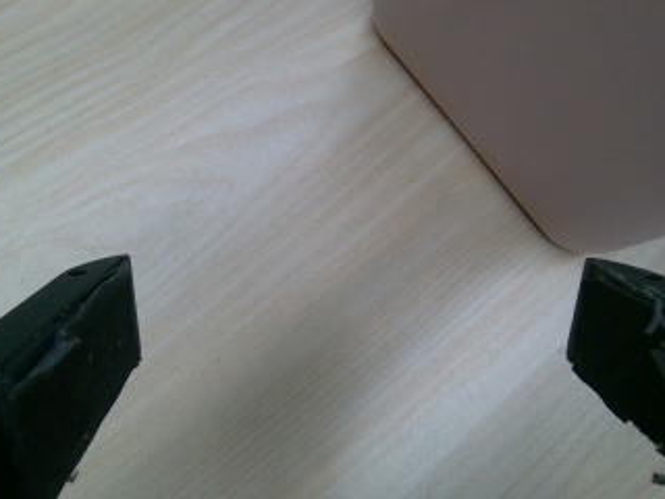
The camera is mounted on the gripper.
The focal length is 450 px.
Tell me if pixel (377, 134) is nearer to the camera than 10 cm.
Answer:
no
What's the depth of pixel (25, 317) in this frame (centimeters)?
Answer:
6.6 cm
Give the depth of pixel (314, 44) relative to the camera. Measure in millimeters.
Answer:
195 mm
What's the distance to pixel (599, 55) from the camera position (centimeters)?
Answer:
12.1 cm
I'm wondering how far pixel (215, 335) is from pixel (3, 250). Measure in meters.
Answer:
0.083 m
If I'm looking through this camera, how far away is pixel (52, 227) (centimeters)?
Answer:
16.1 cm
